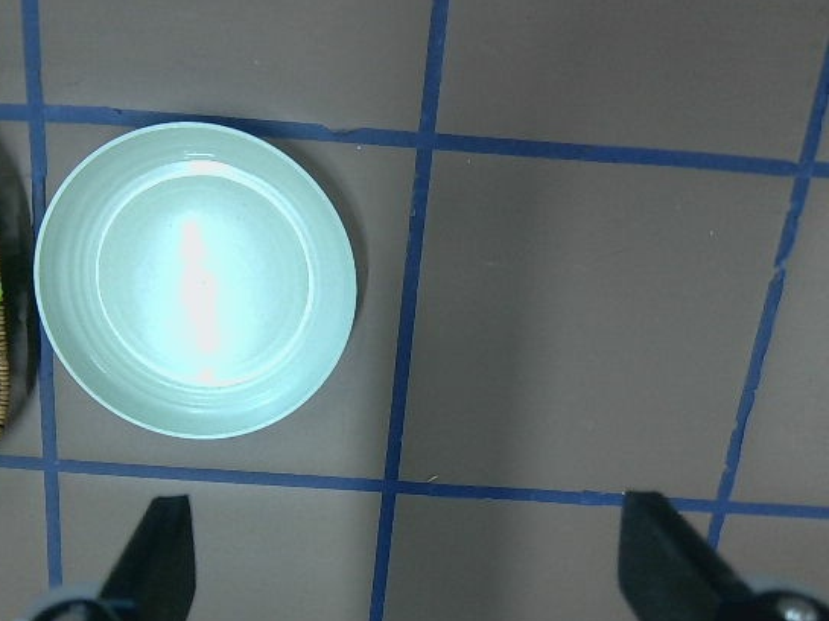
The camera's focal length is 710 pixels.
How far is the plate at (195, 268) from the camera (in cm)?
43.3
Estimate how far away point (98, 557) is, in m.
0.52
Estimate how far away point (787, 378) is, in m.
0.48
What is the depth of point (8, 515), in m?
0.51
